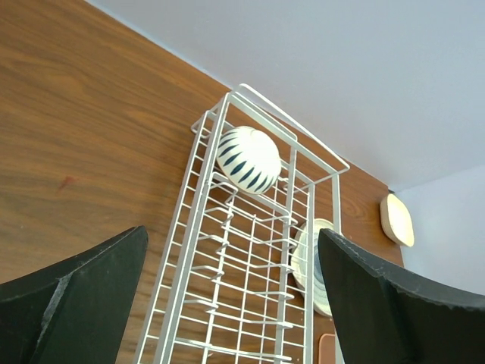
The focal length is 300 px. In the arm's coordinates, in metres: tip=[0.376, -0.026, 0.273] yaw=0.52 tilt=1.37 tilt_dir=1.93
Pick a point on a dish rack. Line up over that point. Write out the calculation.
Dish rack: at (226, 303)
Spot straight below the gripper: (94, 290)
Offset right in the image: about 0.183 m
Offset up in the image: about -0.003 m
Image right, in the arm's axes = (cos(yaw), sin(yaw)) = (cos(0.52), sin(0.52)) = (0.868, 0.497)
Image up, in the arm's axes = (-sin(yaw), cos(yaw)) = (-0.497, 0.868)
Move = offset right * image right + offset up * image up = 0.183 * (0.868, 0.497) + (-0.003) * (-0.497, 0.868) = (0.160, 0.088) m
Goal = tip + move = (0.376, -0.026) + (0.160, 0.088) = (0.536, 0.062) m
Length of the move = sqrt(0.160^2 + 0.088^2) = 0.183 m
Lined up before the move (within 0.02 m)? 0.183 >= 0.02, so no
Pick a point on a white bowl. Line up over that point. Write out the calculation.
White bowl: at (248, 155)
Spot straight below the gripper: (94, 290)
Offset right in the image: about 0.136 m
Offset up in the image: about 0.177 m
Image right, in the arm's axes = (cos(yaw), sin(yaw)) = (cos(0.52), sin(0.52)) = (0.868, 0.497)
Image up, in the arm's axes = (-sin(yaw), cos(yaw)) = (-0.497, 0.868)
Move = offset right * image right + offset up * image up = 0.136 * (0.868, 0.497) + 0.177 * (-0.497, 0.868) = (0.030, 0.221) m
Goal = tip + move = (0.376, -0.026) + (0.030, 0.221) = (0.406, 0.195) m
Length of the move = sqrt(0.030^2 + 0.221^2) = 0.223 m
Lined up before the move (within 0.02 m)? 0.223 >= 0.02, so no
